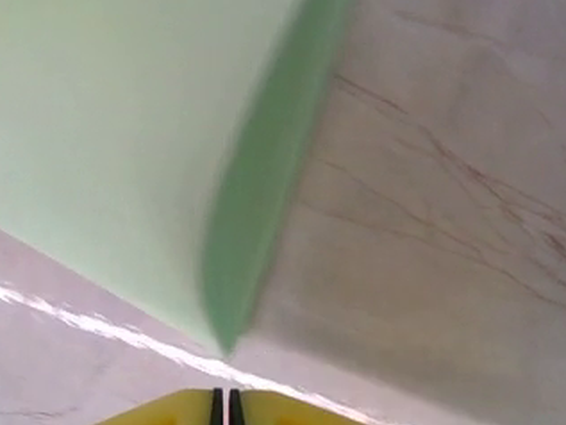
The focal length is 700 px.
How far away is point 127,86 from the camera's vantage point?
95mm

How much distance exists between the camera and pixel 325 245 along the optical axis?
0.096 m

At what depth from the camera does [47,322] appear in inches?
4.89

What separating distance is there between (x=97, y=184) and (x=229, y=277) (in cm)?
2.4

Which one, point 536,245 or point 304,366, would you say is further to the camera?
point 304,366

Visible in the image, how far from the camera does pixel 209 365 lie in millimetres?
115

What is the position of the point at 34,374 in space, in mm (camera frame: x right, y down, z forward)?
(-47, 31, 133)

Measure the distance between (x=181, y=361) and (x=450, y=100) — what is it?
6.3 cm

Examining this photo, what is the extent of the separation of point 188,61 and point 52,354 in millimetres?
67

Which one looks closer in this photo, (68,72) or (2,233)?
(68,72)

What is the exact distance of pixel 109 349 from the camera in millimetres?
122

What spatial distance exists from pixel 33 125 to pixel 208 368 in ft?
0.157

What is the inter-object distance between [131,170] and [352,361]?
0.139 ft

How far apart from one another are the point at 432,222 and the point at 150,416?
0.135 ft

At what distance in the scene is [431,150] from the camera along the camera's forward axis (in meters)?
0.085

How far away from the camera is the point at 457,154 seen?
8.4cm

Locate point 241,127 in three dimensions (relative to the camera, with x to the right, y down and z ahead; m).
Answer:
(-0.005, -0.011, 0.092)

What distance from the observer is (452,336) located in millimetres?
96

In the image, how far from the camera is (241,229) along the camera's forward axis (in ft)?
0.327

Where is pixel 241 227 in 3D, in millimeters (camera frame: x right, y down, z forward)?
(-6, 2, 100)

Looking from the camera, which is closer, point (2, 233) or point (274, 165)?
point (274, 165)
